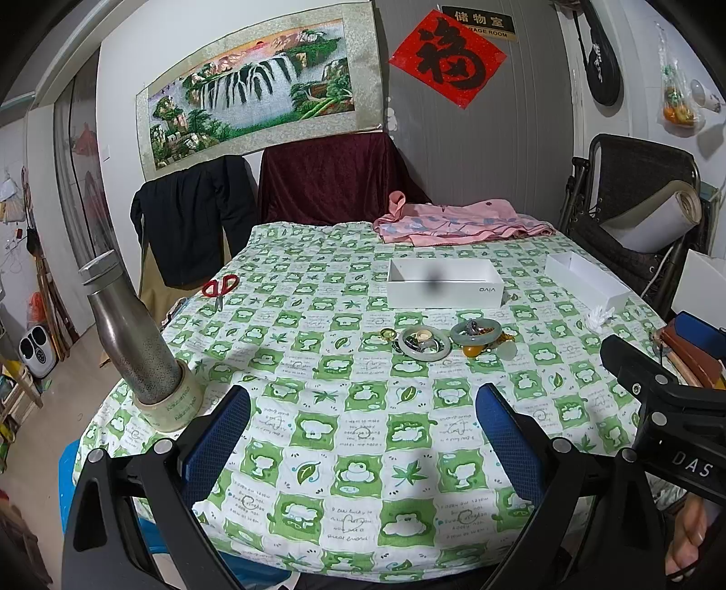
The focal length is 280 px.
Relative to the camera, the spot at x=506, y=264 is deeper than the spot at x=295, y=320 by 11.1 centimetres.
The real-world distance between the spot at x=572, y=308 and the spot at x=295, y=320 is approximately 47.6 centimetres.
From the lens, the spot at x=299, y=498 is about 19.9 centimetres away.
